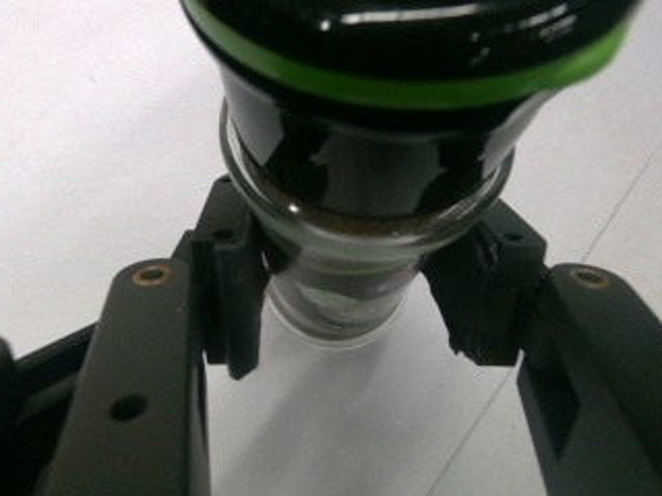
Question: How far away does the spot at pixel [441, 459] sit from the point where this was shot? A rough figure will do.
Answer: The depth is 0.14 m.

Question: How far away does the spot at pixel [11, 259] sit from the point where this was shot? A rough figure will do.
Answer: The depth is 0.15 m.

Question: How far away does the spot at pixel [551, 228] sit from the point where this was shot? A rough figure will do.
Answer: The depth is 0.17 m.

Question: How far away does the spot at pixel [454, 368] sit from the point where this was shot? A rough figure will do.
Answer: The depth is 0.15 m.

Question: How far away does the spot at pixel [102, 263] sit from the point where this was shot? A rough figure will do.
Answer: The depth is 0.15 m.

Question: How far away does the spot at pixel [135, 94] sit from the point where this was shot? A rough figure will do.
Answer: The depth is 0.18 m.

